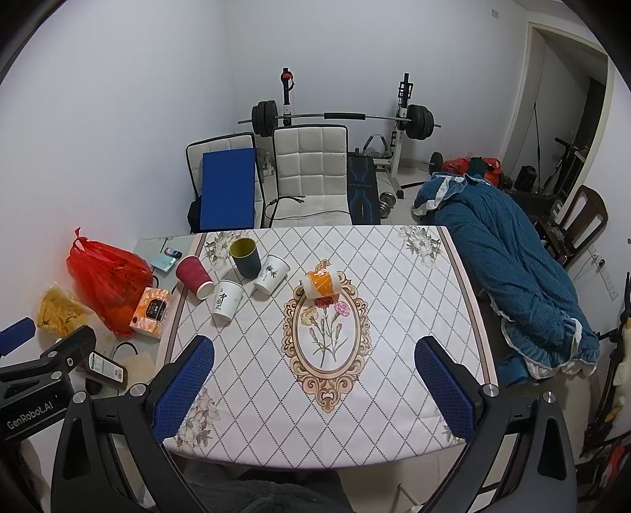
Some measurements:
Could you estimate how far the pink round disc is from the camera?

not in the image

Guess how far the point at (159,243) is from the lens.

30.8 inches

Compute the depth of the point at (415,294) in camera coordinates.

24.7 inches

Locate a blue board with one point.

(226,189)

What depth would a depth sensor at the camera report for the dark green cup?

23.3 inches

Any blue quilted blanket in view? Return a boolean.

true

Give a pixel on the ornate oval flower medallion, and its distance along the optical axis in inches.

(327,339), 22.1 inches

